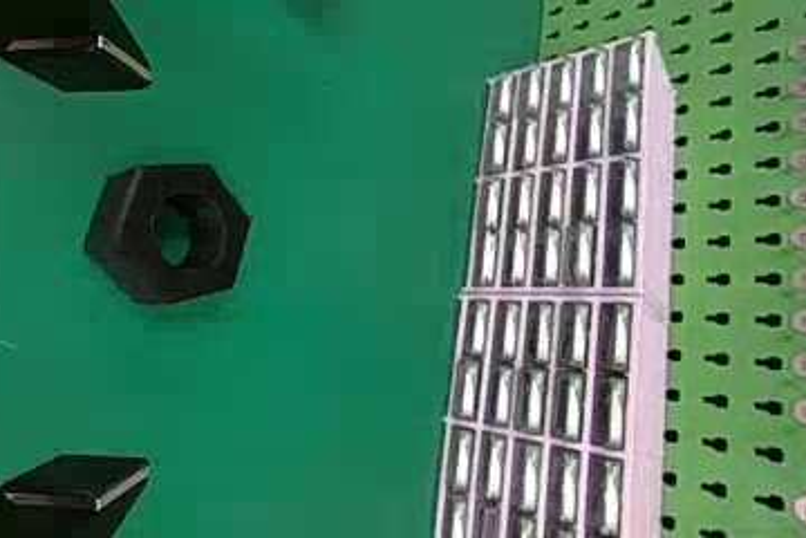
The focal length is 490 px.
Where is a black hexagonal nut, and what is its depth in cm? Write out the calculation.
Position in the image: (182, 187)
Edge pixels: (167, 167), (167, 303)
Span in the image = 303 - 167 = 136 px
Real span ≈ 8.5 cm
Distance from the camera = focal length * real span / span in the image = 490 * 8.5 / 136 = 30.6 cm
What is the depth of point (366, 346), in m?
0.513
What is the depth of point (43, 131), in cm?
29.1
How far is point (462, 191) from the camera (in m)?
0.661
